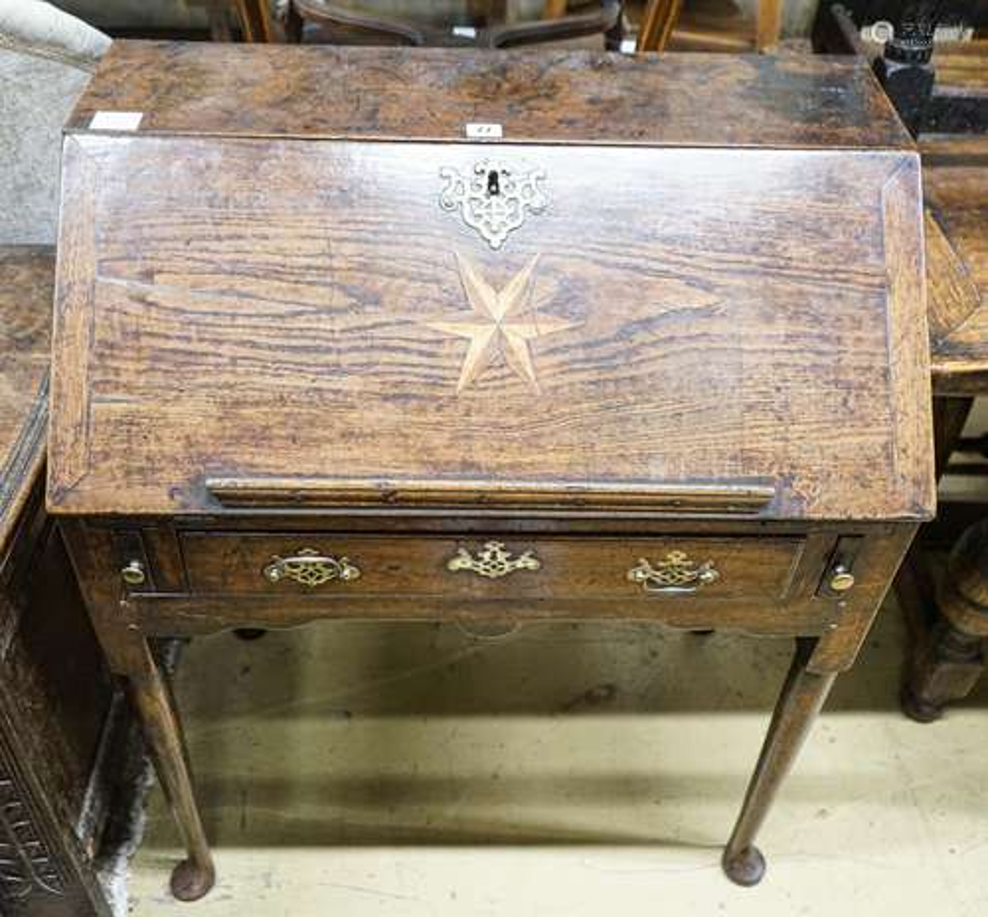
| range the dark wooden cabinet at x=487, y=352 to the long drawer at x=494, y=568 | 0.20m |
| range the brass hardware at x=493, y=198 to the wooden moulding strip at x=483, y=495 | 0.26m |
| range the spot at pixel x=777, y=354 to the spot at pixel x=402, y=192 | 0.36m |
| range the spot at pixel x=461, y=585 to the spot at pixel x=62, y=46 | 0.76m |
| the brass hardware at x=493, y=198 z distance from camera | 1.41m |
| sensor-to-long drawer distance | 1.45m |
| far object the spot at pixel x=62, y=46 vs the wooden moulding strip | the spot at pixel x=62, y=46 |
